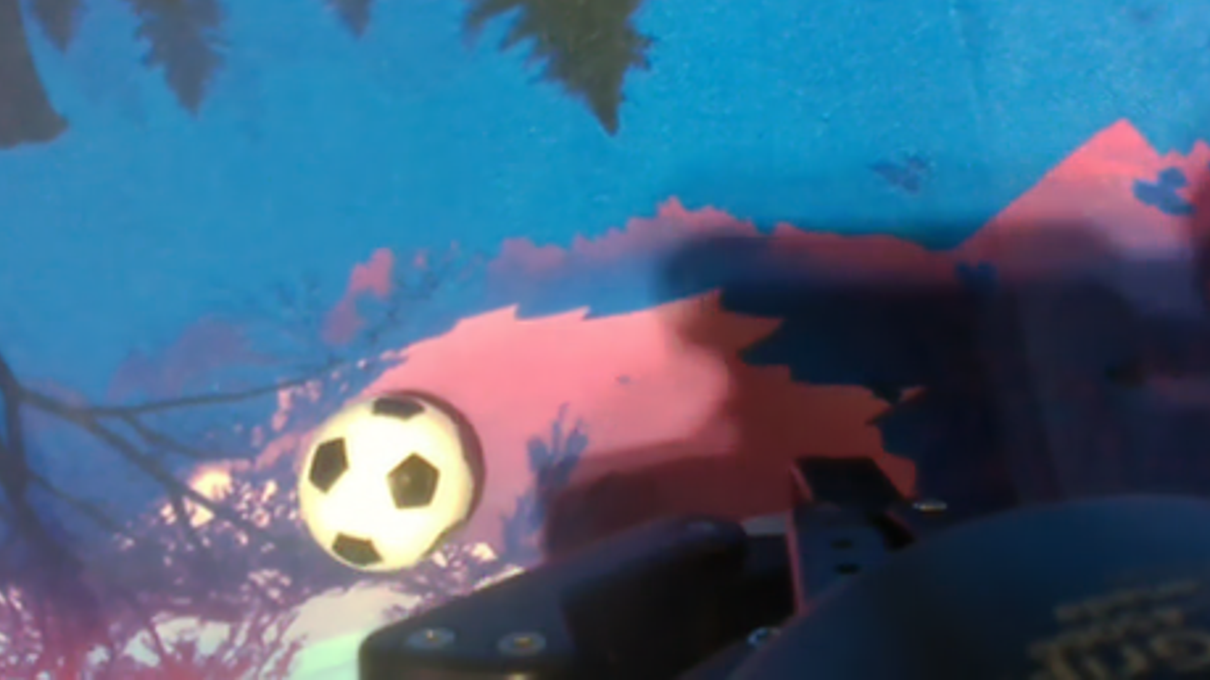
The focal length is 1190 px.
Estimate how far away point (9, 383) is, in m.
0.269
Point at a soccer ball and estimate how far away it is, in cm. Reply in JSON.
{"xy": [394, 470], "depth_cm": 23.8}
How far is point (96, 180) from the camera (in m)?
0.262
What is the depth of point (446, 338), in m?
0.264
